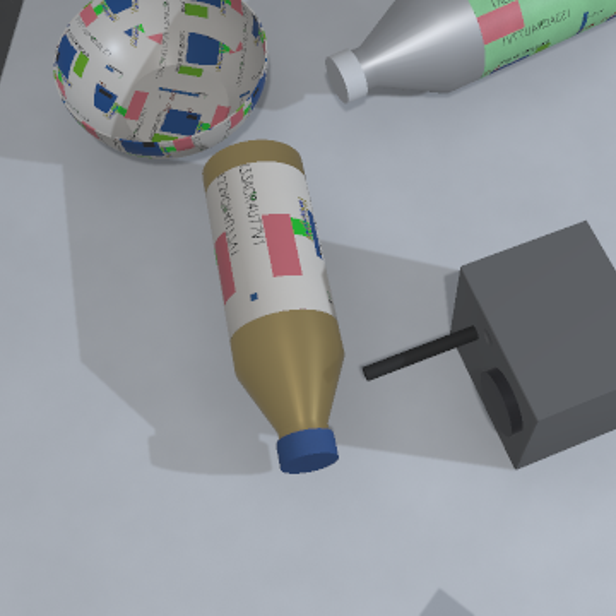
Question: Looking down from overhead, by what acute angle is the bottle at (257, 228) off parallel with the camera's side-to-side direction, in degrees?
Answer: 79

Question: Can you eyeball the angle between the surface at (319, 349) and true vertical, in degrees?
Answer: 47

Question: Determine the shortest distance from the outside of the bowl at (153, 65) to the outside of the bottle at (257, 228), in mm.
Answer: 16

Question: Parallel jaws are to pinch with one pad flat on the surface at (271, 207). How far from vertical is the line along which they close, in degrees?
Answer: 12

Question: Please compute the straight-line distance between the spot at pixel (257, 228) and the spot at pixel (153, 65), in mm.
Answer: 182

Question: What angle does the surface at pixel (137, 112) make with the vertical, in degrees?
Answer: 90

